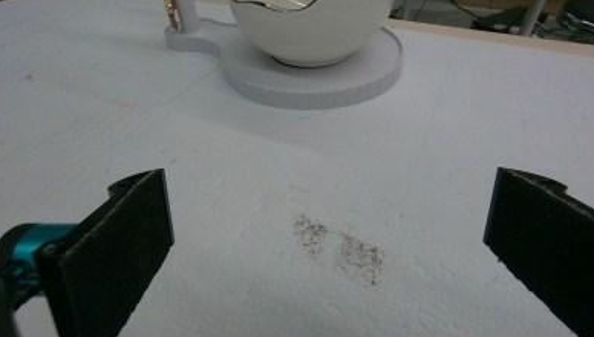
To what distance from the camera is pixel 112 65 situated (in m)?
0.334

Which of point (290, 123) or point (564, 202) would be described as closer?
point (564, 202)

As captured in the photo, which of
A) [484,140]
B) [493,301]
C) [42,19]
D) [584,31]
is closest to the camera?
[493,301]

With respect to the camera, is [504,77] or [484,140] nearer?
[484,140]

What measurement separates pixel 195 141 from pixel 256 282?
0.121 m

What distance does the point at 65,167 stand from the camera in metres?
0.223

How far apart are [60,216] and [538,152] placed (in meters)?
0.300

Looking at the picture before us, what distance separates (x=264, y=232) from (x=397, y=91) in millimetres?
171

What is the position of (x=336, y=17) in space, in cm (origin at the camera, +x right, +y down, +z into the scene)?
(2.7, -10.4, 22.9)

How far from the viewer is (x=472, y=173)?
0.205 metres

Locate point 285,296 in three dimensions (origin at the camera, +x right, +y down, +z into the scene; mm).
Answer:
(-5, 59, 154)

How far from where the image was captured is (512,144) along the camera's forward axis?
8.80 inches

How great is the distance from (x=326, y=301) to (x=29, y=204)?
0.616 ft

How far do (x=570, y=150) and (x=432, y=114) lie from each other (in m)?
0.088

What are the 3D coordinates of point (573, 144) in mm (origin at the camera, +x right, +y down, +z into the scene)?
(183, -16, 221)

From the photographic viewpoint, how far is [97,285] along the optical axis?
0.198 feet

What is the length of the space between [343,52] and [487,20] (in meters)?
2.044

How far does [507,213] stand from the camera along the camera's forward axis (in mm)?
87

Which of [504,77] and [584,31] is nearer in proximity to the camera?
[504,77]

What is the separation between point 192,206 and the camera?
195 millimetres

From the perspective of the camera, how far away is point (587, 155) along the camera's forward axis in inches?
8.41

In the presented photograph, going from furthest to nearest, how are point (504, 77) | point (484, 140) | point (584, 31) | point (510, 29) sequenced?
point (510, 29) → point (584, 31) → point (504, 77) → point (484, 140)

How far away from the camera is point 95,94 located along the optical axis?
293 mm
